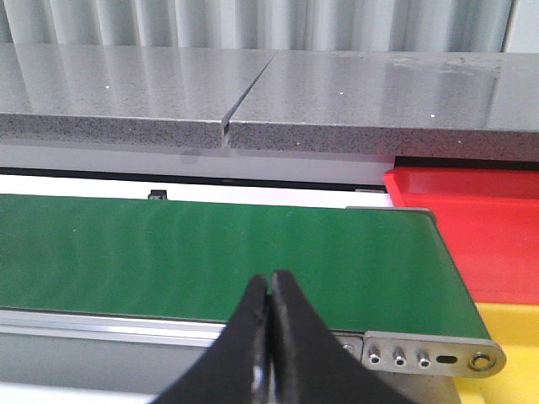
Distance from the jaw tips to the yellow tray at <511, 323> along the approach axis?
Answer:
17.1 cm.
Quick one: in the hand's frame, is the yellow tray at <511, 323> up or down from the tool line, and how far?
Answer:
Down: 13.8 cm.
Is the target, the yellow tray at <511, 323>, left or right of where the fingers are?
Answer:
Right.
